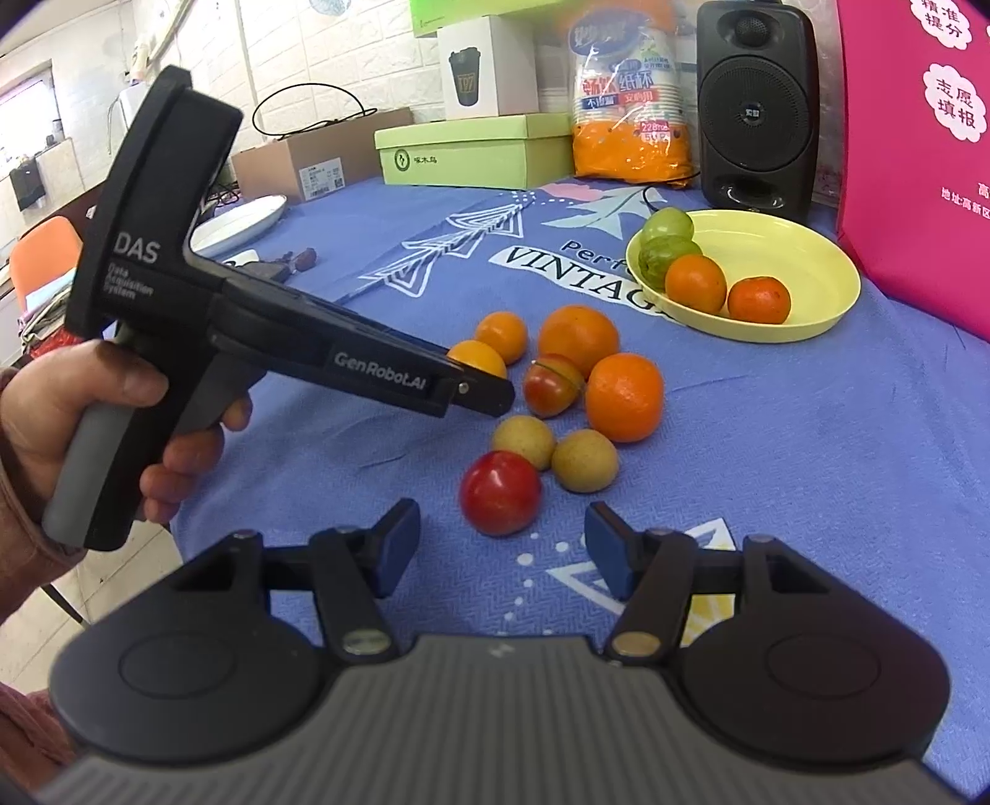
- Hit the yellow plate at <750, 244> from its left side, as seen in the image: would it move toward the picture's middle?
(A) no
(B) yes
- A
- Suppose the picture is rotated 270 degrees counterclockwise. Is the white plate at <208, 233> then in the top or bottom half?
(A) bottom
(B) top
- B
